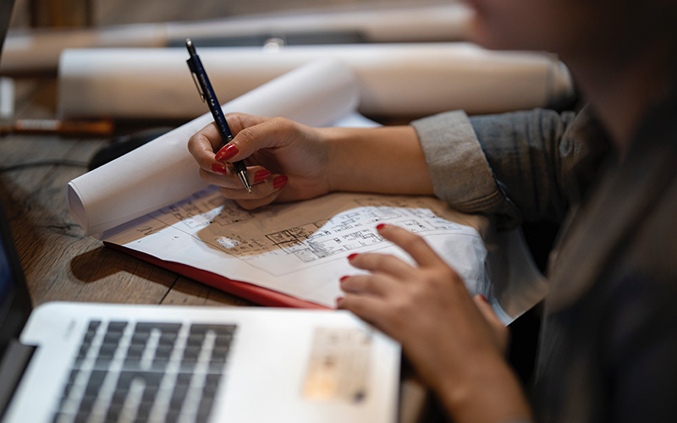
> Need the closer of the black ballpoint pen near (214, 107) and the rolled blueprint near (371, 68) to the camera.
black ballpoint pen
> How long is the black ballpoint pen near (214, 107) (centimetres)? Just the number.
14.1
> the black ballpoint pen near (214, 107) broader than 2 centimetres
No
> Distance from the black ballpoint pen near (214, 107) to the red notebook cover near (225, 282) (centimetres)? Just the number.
17.0
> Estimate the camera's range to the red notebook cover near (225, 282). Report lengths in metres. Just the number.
0.659
